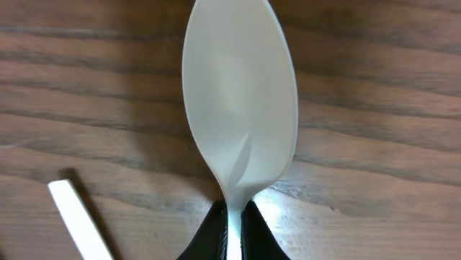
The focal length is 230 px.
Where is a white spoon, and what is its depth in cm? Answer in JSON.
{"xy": [239, 81], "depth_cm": 7.3}
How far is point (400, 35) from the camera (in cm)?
7.4
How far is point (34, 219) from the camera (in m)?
0.102
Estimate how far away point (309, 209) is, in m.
0.100
